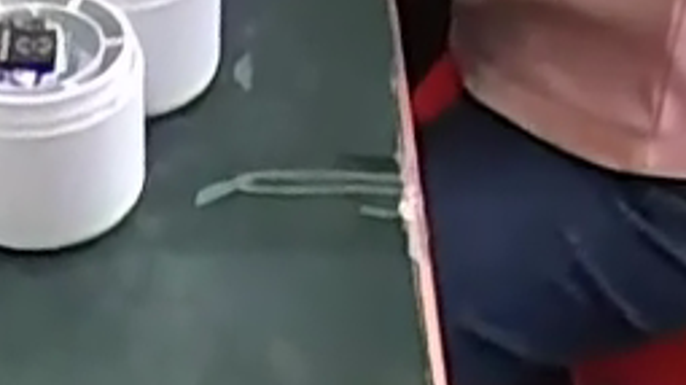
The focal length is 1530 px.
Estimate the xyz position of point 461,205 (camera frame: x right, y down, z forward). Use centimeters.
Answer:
(5.9, 0.7, 78.8)

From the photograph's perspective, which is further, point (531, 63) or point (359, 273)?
point (531, 63)

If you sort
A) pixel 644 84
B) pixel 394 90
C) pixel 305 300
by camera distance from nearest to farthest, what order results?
pixel 305 300 < pixel 394 90 < pixel 644 84

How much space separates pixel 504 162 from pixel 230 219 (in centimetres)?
38.9

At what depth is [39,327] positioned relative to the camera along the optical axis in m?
0.390

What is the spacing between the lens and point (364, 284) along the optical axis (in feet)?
1.358

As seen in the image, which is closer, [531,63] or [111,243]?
[111,243]

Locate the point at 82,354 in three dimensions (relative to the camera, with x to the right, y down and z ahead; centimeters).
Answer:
(-6.6, 4.1, 38.4)

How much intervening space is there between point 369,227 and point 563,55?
1.298 feet

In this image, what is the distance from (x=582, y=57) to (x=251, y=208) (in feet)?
1.307

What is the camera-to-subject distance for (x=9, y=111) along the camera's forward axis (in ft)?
1.256

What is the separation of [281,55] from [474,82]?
0.378 meters

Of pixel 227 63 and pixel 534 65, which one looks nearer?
pixel 227 63

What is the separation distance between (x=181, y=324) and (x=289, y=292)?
0.105 feet

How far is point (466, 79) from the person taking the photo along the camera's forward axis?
0.876 meters

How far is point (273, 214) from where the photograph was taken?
1.431 feet

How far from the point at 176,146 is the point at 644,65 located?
1.235ft

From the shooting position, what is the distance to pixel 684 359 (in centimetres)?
86.6

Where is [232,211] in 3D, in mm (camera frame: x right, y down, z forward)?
(-31, 5, 435)

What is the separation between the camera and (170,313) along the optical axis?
399mm

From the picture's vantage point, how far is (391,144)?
469mm

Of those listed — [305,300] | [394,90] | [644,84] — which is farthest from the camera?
[644,84]

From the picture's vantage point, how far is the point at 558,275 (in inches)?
30.52
